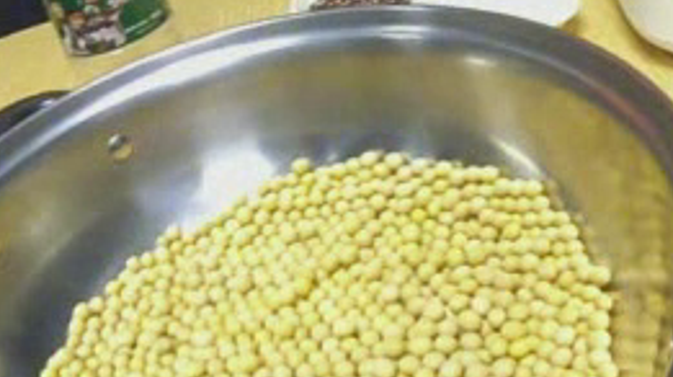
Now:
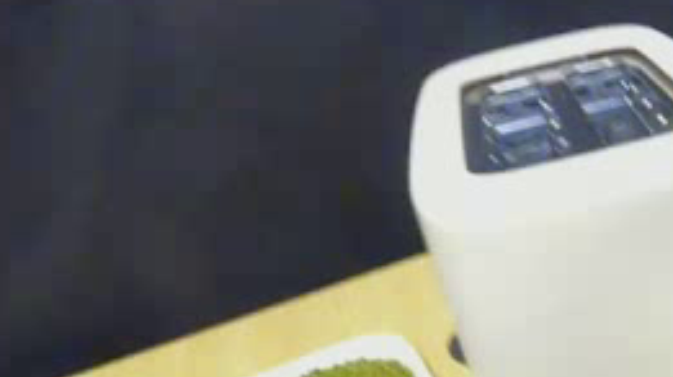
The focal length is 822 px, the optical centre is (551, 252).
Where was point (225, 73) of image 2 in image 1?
out of view
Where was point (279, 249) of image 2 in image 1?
out of view
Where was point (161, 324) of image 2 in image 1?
out of view
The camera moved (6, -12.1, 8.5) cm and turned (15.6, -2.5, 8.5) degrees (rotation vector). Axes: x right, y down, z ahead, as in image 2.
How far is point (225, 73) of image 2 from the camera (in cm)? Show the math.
Match in image 1: out of view, so can't triangulate
Depth by eye ~ 55.5 cm
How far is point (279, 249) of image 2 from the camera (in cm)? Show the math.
Match in image 1: out of view, so can't triangulate
Depth by eye ~ 61.6 cm
